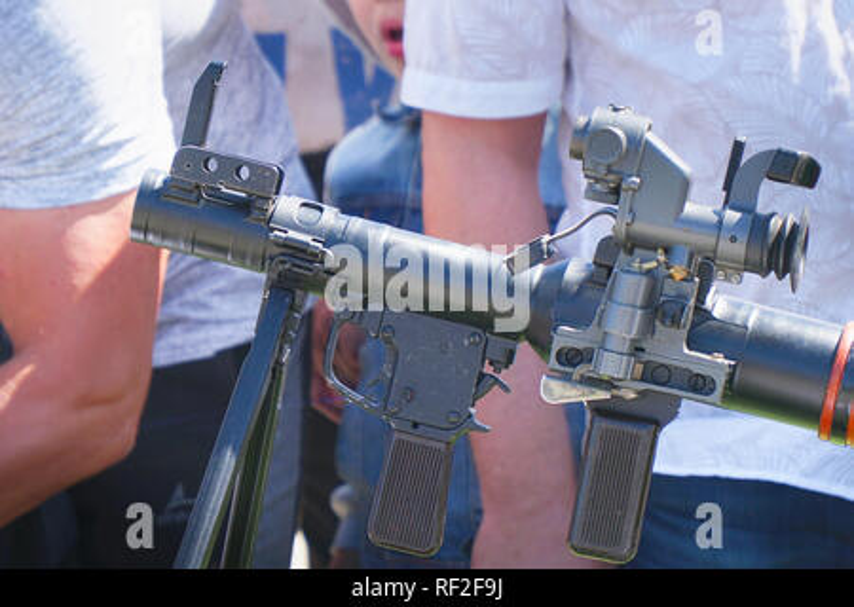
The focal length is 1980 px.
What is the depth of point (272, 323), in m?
1.61
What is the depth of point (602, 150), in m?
1.53
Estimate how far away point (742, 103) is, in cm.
192.4
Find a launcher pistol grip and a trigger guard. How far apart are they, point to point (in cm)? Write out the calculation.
Launcher pistol grip: at (420, 416), depth ≈ 164.8 cm
Trigger guard: at (333, 372), depth ≈ 167.4 cm
Offset in the image plane ≈ 8.2 cm
Depth offset = 167.4 - 164.8 = 2.6 cm
Distance = √(offset in the image plane² + depth offset²) = √(8.2² + 2.6²) = 8.6 cm
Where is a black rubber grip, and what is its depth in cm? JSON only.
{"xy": [613, 488], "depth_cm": 162.3}
